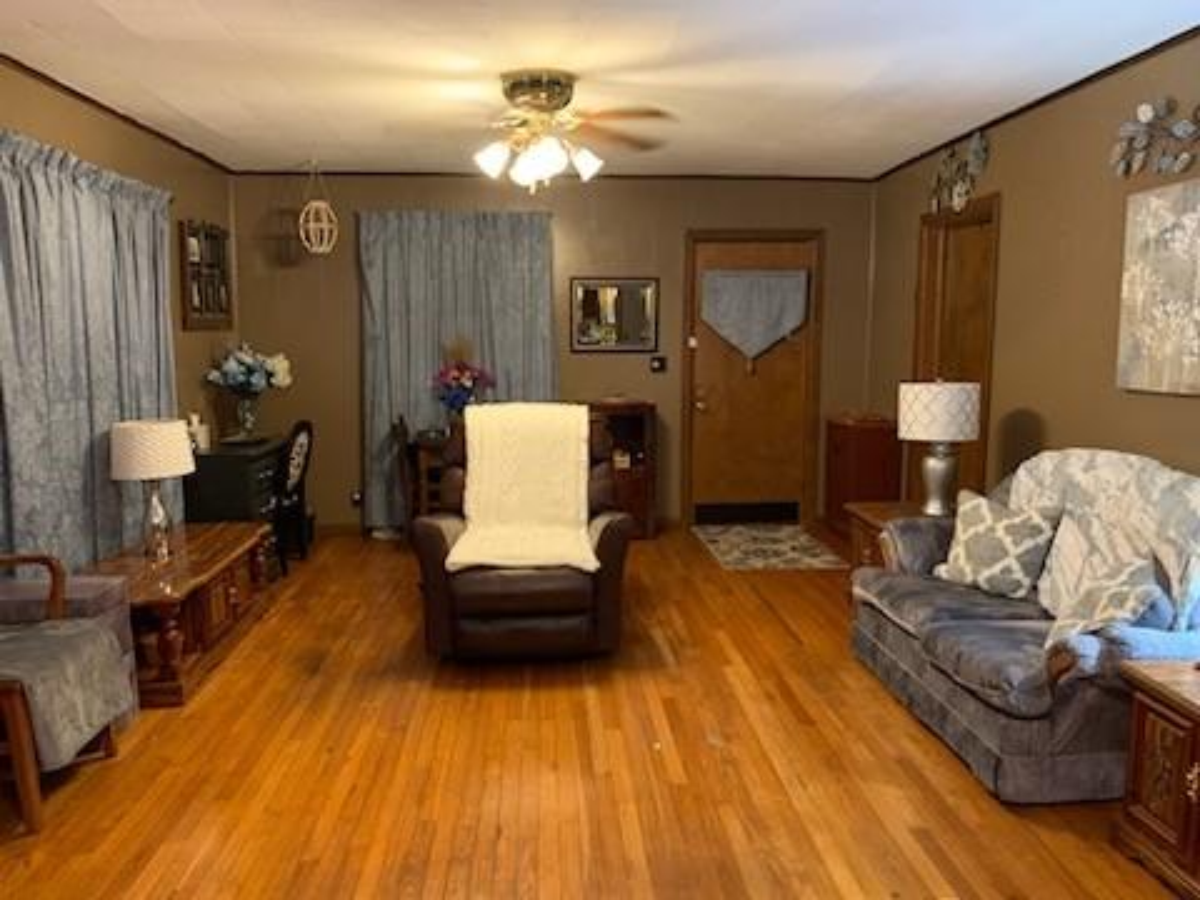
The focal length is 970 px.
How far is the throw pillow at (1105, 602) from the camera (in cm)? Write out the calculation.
Edges: (1050, 628), (1165, 594)
Actual size ≈ 35.8 cm
Size in the image = √((1165 − 1050)² + (628 − 594)²) = 120 px
Depth = focal length × actual size ÷ size in the image = 970 × 35.8 ÷ 120 = 289.4 cm
